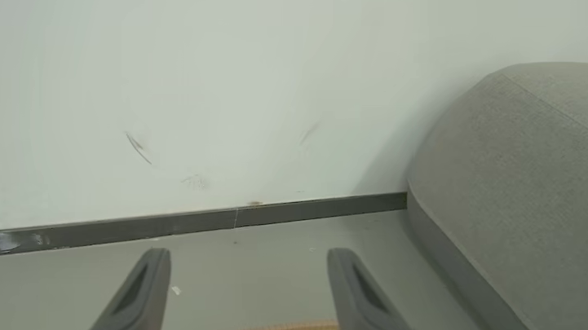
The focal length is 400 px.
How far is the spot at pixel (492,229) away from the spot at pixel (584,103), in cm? Approximately 18.0 cm
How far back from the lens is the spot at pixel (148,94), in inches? Approximately 19.0 in
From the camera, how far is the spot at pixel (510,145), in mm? Approximately 527 mm
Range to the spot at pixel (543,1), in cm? Approximately 60.5 cm
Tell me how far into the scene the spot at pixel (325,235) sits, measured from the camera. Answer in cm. Approximately 70.5 cm
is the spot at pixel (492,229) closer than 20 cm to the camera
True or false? False
